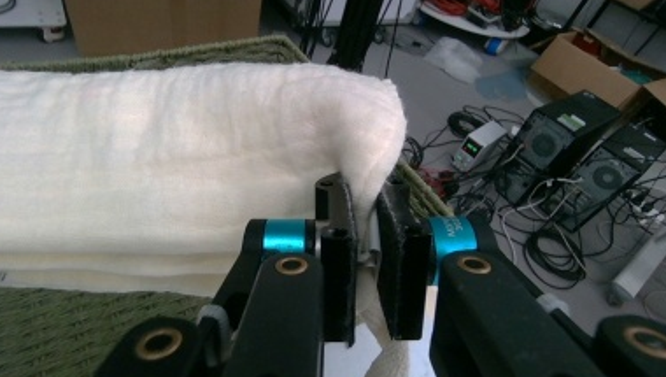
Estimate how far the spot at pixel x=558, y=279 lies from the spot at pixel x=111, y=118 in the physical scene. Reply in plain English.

I'd say 1.48 metres.

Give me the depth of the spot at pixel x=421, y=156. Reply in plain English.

1.61 metres from the camera.

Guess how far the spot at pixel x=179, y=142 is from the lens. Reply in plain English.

The depth is 0.14 metres.

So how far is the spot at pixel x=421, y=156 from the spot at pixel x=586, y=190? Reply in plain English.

Estimated: 0.59 metres.

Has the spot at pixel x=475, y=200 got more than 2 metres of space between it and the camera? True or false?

false

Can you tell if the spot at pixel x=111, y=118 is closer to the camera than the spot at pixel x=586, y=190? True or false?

true

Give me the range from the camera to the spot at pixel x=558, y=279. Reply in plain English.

1.31 metres.

